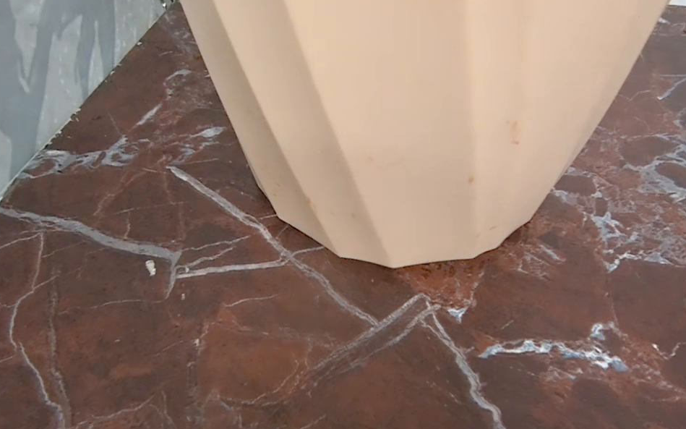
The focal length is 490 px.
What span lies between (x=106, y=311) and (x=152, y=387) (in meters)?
0.043

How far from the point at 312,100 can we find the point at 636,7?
88mm

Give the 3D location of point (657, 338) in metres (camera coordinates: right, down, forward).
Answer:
(0.128, 0.048, 0.198)

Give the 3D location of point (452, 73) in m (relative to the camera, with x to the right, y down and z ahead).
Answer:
(0.028, -0.034, 0.129)

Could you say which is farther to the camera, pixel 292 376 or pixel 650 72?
pixel 650 72

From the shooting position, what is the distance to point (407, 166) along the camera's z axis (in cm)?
16.0

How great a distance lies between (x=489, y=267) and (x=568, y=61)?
0.106 metres

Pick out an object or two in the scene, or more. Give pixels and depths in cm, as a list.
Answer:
- flower pot (394, 32): 12.1 cm

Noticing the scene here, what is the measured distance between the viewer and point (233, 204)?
246mm

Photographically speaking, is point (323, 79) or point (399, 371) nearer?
point (323, 79)

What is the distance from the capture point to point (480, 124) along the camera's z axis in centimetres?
14.5

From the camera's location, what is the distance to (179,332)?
0.201 m

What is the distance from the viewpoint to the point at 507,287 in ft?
0.703

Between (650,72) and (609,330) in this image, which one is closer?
(609,330)

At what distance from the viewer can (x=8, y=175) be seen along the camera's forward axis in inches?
12.90

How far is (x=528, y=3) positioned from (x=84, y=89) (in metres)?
0.371

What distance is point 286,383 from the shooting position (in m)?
0.187

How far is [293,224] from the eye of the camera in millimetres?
228
